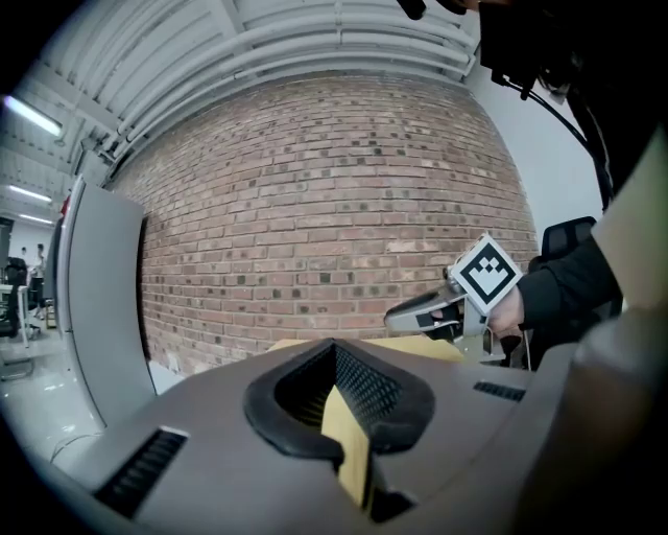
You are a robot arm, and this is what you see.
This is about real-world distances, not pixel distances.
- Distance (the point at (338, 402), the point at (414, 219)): 68.8 centimetres.
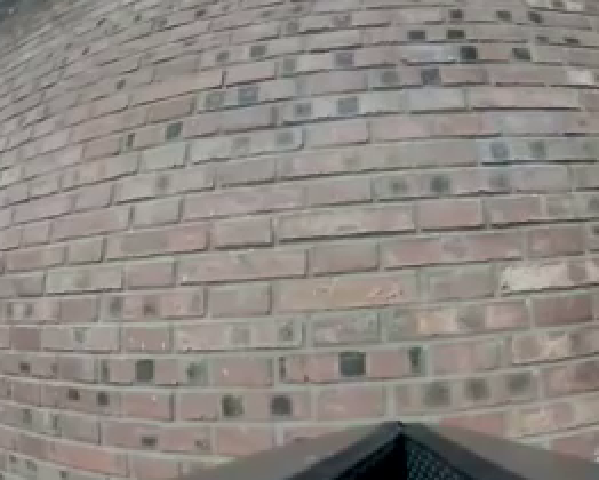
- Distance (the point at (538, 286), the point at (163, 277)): 67.0 centimetres.
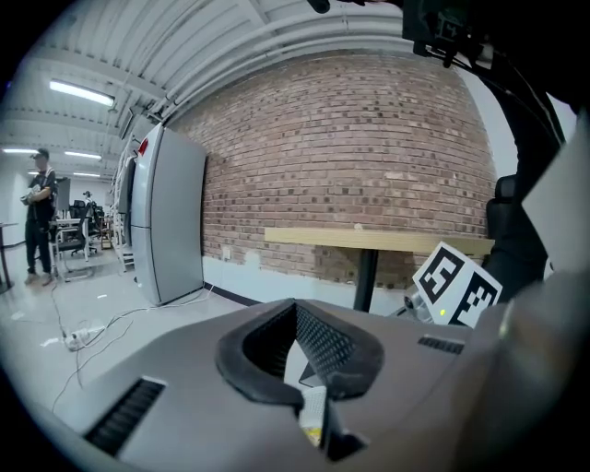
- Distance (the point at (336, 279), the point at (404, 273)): 47.3 centimetres.
